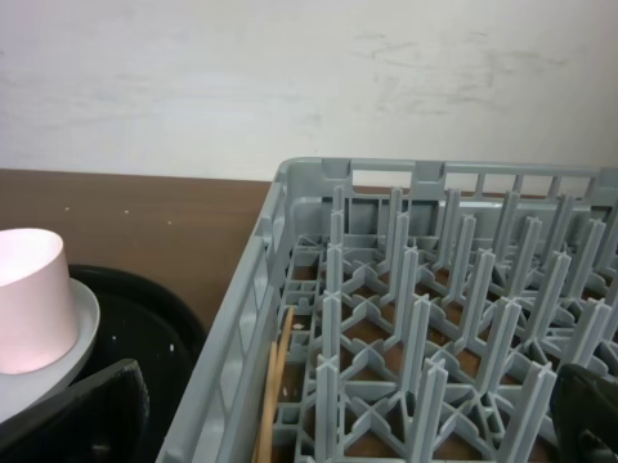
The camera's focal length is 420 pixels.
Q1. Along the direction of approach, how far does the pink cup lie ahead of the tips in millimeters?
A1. 187 mm

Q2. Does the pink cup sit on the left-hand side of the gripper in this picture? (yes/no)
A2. Yes

